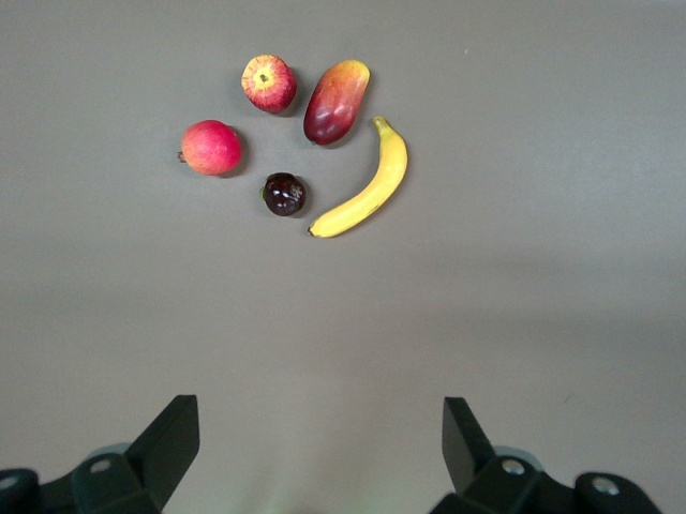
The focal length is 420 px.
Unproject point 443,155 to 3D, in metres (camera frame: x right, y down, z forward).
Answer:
(0.138, -0.151, 0.591)

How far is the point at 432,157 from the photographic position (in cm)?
59.3

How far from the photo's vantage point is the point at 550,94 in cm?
56.7

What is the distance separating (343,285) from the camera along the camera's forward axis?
24.89 inches

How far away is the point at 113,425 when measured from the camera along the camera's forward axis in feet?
2.31

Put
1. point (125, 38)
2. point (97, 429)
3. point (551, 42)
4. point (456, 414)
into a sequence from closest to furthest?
point (456, 414)
point (551, 42)
point (125, 38)
point (97, 429)

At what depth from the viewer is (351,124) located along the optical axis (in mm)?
564

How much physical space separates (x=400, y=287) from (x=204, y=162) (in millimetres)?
330

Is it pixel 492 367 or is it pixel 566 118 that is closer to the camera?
pixel 566 118

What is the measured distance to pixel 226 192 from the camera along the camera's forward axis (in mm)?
627

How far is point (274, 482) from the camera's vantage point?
694 mm

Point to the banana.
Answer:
[385, 182]

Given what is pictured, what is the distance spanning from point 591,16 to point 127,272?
767 mm

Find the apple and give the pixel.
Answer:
(267, 82)

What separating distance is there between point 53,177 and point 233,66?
1.101ft

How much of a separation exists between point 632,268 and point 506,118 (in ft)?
0.92

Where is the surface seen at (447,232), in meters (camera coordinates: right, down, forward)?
(0.147, -0.042, 0.606)

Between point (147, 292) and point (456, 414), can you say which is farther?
point (147, 292)

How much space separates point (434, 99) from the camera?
1.907 feet
